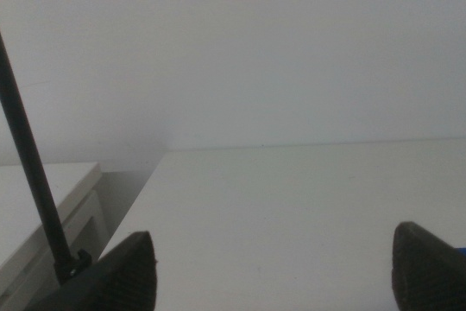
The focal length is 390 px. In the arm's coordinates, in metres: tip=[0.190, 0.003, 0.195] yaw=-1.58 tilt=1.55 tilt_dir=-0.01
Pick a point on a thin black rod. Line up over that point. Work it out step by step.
Thin black rod: at (24, 148)
Going straight down, the gripper lands: below the image
Gap right in the image ≈ -0.266 m
Gap up in the image ≈ 0.298 m
Image right, in the arm's axes = (cos(yaw), sin(yaw)) = (cos(-1.58), sin(-1.58)) = (-0.009, -1.000)
Image up, in the arm's axes = (-sin(yaw), cos(yaw)) = (1.000, -0.009)
Move = gap right * image right + gap up * image up = -0.266 * (-0.009, -1.000) + 0.298 * (1.000, -0.009) = (0.300, 0.263) m
New position = tip + move = (0.190, 0.003) + (0.300, 0.263) = (0.490, 0.266) m
Distance to move = sqrt(0.300^2 + 0.263^2) = 0.399 m
Lined up before the move (within 0.02 m)? 0.399 >= 0.02, so no
